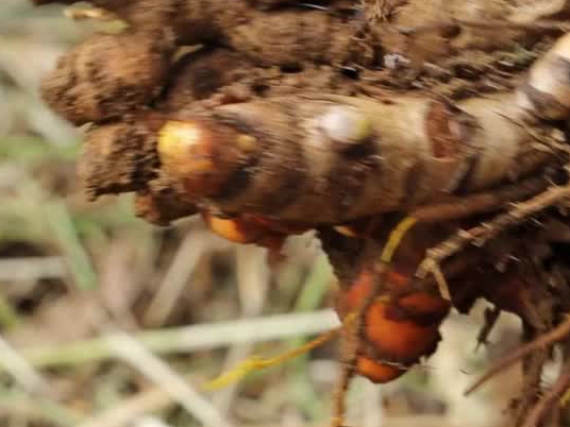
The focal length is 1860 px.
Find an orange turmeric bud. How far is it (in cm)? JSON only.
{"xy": [394, 323], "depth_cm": 31.1}
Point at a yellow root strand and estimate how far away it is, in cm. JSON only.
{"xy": [267, 361], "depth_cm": 30.2}
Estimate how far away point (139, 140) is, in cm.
27.8
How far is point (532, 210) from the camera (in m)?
0.28
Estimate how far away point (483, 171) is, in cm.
27.9
